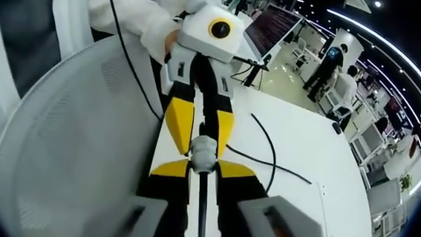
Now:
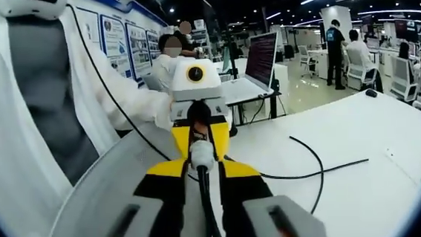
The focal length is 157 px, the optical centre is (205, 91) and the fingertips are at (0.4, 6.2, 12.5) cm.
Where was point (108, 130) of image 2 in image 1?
[82, 28]
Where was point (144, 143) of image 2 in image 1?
[120, 53]
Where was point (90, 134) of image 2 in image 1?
[60, 30]
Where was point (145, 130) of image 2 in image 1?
[127, 41]
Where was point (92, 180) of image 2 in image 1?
[45, 92]
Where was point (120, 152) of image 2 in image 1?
[88, 60]
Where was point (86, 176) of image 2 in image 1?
[39, 85]
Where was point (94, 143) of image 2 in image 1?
[61, 42]
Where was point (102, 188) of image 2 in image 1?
[54, 104]
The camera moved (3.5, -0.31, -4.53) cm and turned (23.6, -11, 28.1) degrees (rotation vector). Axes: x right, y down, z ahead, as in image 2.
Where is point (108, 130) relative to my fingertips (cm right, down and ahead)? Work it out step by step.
In image 1: (82, 28)
Lens distortion: too large to triangulate
Estimated depth ≈ 26.5 cm
Right of the camera ≈ -19.6 cm
Down from the camera ≈ 7.8 cm
From the fingertips = (right, down, depth) − fingertips = (-19.6, 7.8, 26.5) − (0.4, 6.2, 12.5) = (-20.0, 1.6, 14.0) cm
Between the fingers? no
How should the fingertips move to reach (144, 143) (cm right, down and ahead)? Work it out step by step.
In image 1: (120, 53)
Lens distortion: too large to triangulate
Estimated depth ≈ 29.0 cm
Right of the camera ≈ -12.5 cm
Down from the camera ≈ 10.6 cm
From the fingertips = (right, down, depth) − fingertips = (-12.5, 10.6, 29.0) − (0.4, 6.2, 12.5) = (-12.9, 4.4, 16.5) cm
Between the fingers? no
